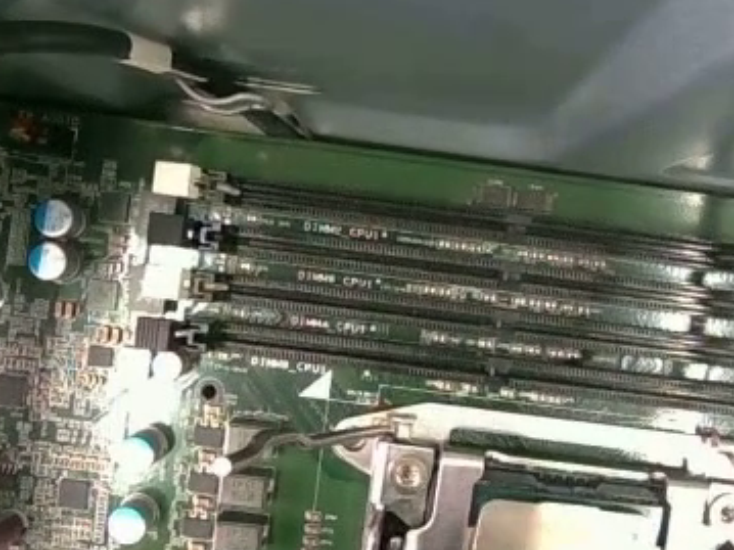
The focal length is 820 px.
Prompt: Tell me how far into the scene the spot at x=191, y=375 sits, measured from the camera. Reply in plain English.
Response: In camera coordinates, the spot at x=191, y=375 has a depth of 0.176 m.

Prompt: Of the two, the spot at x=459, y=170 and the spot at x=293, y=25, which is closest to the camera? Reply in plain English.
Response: In the comparison between the spot at x=459, y=170 and the spot at x=293, y=25, the closer to the camera is the spot at x=293, y=25.

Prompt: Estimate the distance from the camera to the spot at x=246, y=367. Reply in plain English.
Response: Measured from the camera, the spot at x=246, y=367 is 0.176 m away.

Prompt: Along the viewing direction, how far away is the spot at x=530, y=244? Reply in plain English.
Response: The estimated depth of the spot at x=530, y=244 from the camera is 0.174 m.

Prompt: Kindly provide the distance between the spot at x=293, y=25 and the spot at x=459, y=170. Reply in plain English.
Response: The spot at x=293, y=25 and the spot at x=459, y=170 sit about 0.068 m from each other.

